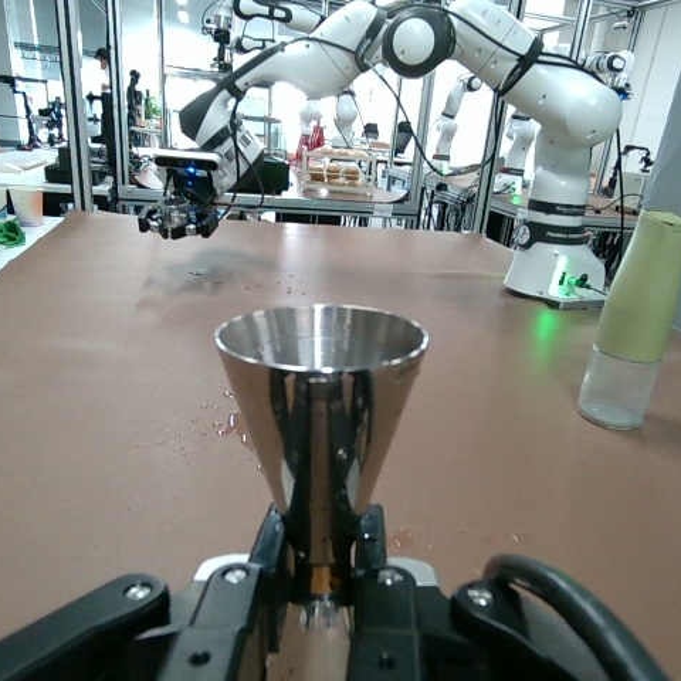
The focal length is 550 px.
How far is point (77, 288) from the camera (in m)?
0.894
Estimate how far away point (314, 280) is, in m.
1.076
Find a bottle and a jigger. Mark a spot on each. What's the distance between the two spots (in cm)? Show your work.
Bottle: pixel (640, 308), depth ≈ 56.4 cm
Jigger: pixel (321, 375), depth ≈ 10.9 cm
Offset across the image ≈ 30.1 cm
Depth offset = 56.4 − 10.9 = 45.5 cm
Distance = √(offset across the image² + depth offset²) = √(30.1² + 45.5²) = 54.6 cm
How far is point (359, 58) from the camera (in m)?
0.996
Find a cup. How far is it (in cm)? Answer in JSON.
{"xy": [24, 197], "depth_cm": 131.2}
